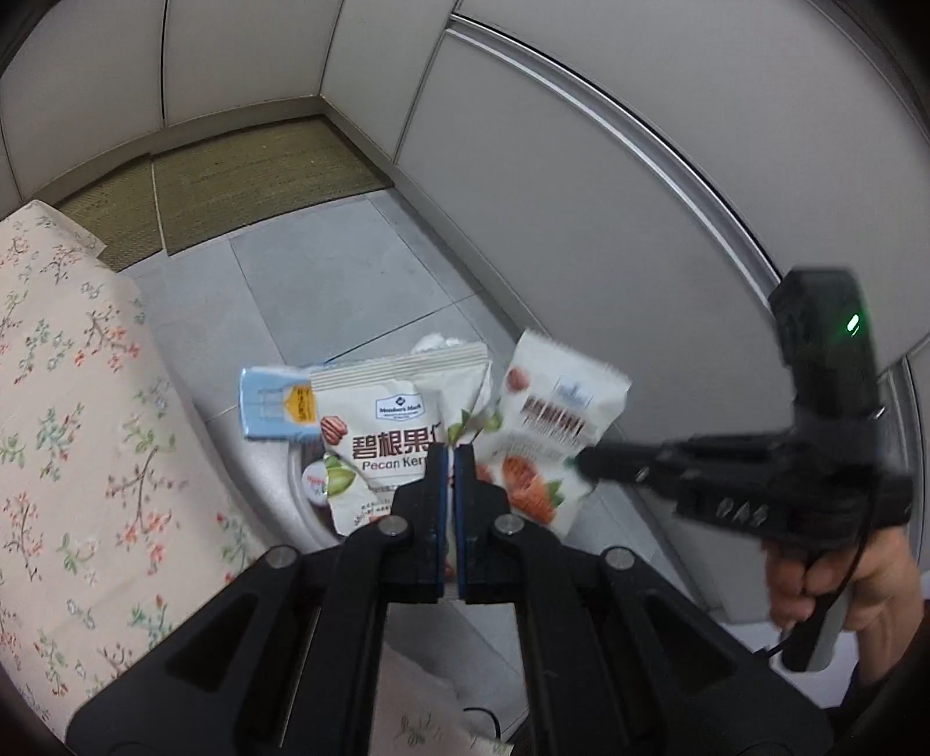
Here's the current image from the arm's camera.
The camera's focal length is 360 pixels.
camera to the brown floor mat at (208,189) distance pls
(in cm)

52.8 cm.

